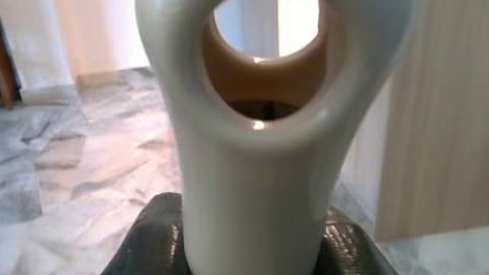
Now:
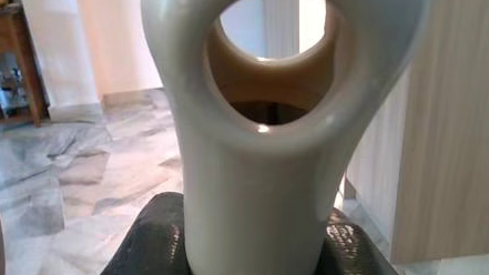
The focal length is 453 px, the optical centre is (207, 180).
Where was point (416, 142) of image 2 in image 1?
[400, 120]
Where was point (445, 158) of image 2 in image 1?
[428, 135]
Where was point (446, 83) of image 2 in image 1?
[430, 60]
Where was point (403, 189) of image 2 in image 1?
[387, 167]
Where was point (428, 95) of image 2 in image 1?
[413, 72]
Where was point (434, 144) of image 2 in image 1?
[418, 122]
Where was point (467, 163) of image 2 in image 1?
[449, 140]
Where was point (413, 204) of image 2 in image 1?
[396, 182]
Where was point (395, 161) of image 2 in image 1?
[379, 139]
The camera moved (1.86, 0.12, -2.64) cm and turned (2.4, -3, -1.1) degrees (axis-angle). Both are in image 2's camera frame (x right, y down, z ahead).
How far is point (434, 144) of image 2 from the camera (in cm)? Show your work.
In image 1: (418, 122)
Lens distortion: small
Corrected for the turn = (418, 122) rotated by (-2.4, 3, 1.1) degrees = (448, 144)
Shift in x = 448 - 434 = 14 px
Pixels from centre = 448 - 207 = 241 px
Depth = (focal length * move right - pixels from centre * move ahead) / shift = (453 * 1.86 - 241 * (-2.64)) / 14 = (842.58 - (-636.24)) / 14 = 1478.82 / 14 = 105.6 cm
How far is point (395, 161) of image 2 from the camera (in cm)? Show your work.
In image 1: (379, 139)
Lens distortion: small
Corrected for the turn = (379, 139) rotated by (-2.4, 3, 1.1) degrees = (407, 161)
Shift in x = 407 - 395 = 12 px
Pixels from centre = 407 - 207 = 200 px
Depth = (focal length * move right - pixels from centre * move ahead) / shift = (453 * 1.86 - 200 * (-2.64)) / 12 = (842.58 - (-528)) / 12 = 1370.58 / 12 = 114.2 cm
